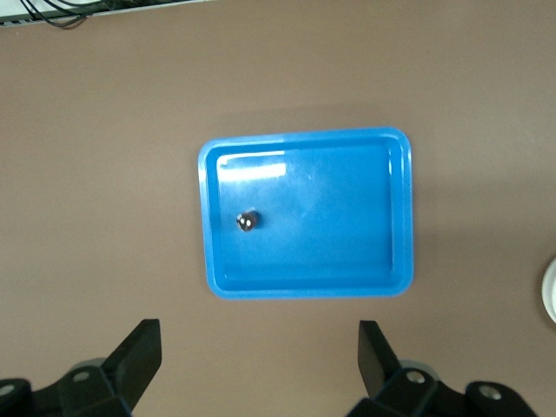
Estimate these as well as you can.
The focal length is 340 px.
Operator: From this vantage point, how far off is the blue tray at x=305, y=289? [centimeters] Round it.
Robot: 55
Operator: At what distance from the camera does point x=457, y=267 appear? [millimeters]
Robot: 547
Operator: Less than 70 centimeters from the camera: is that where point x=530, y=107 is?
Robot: yes
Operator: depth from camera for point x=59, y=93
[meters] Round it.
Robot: 0.58
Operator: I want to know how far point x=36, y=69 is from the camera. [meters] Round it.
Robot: 0.58
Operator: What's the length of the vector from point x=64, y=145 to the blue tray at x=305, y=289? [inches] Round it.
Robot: 19
